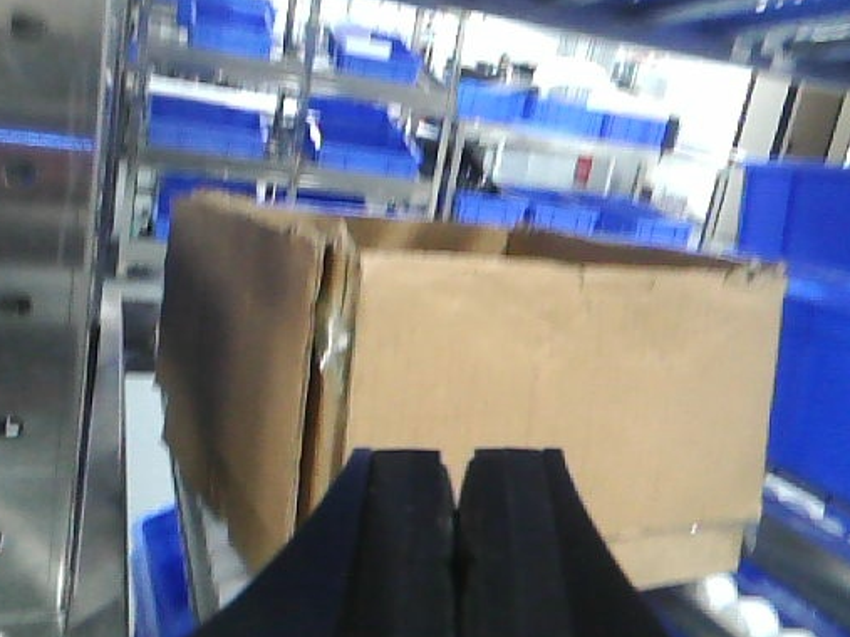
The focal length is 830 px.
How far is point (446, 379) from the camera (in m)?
0.405
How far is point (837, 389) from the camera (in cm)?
79.2
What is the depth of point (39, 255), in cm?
31.5
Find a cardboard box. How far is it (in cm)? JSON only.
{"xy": [321, 336], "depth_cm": 38.1}
